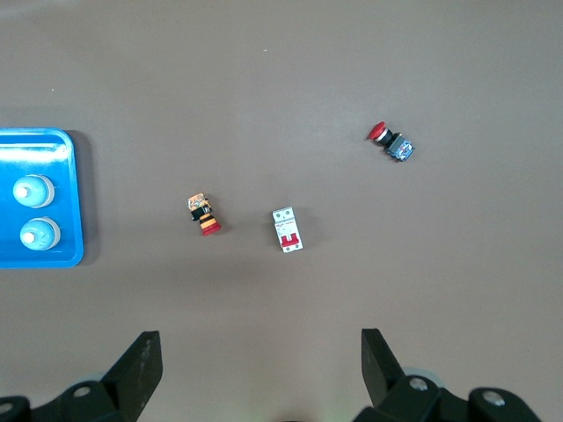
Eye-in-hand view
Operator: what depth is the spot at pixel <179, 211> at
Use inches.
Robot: 25.9 in.
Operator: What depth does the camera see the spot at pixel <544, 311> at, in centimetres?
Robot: 67.4 cm.
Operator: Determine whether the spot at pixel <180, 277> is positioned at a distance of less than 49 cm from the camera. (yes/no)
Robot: No.
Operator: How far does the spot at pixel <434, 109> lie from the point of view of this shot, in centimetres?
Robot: 62.1 cm.
